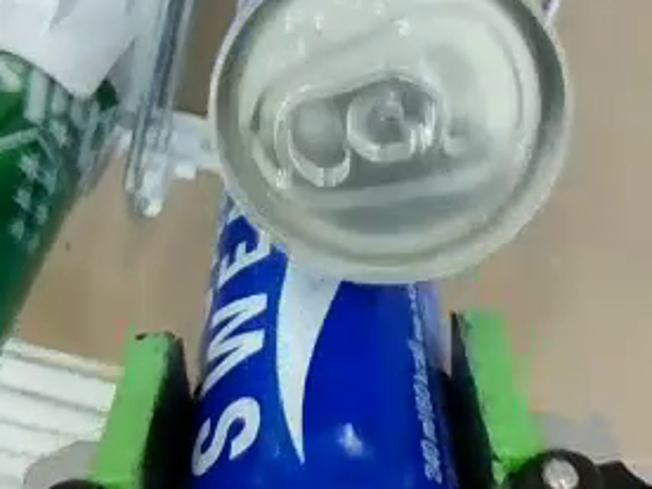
which one closer to camera, the spot at (114, 364) or the blue-and-white can at (310, 355)?
=> The blue-and-white can at (310, 355).
please estimate depth for the spot at (289, 185)
=> 5 inches.
What is the distance between the camera and the spot at (490, 402)?
=> 5 inches.
